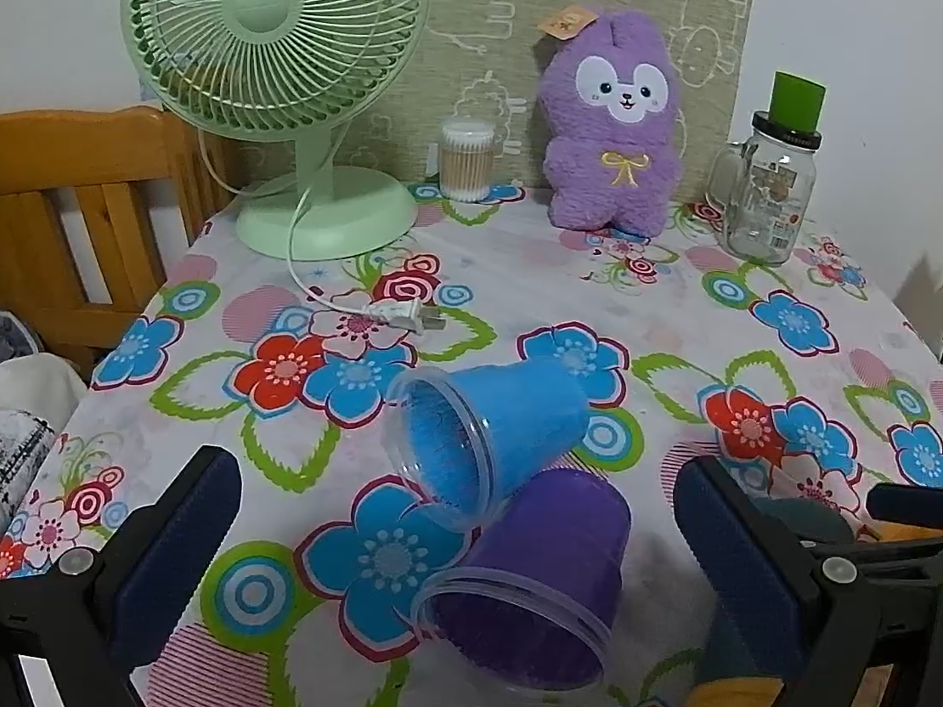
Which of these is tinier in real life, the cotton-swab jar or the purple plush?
cotton-swab jar
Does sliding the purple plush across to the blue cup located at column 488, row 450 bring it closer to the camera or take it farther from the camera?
closer
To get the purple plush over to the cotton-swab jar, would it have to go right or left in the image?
left
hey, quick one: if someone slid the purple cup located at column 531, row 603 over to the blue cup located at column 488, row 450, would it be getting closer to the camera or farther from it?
farther
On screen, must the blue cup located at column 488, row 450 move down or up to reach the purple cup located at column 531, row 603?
down
